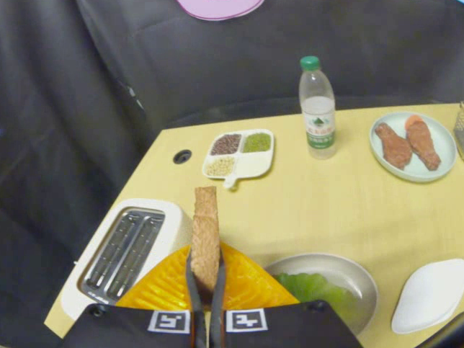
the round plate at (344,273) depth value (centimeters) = 23.7
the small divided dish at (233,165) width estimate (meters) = 0.157
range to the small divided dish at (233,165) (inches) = 19.6
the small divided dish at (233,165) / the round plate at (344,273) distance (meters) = 0.329
